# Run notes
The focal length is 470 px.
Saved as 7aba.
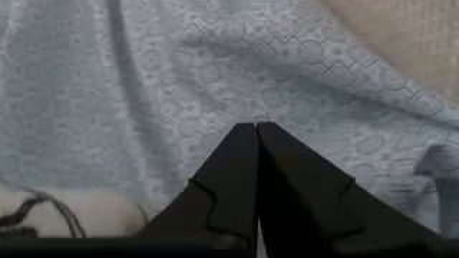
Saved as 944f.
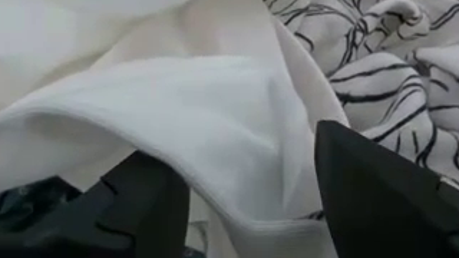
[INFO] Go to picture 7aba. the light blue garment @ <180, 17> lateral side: left
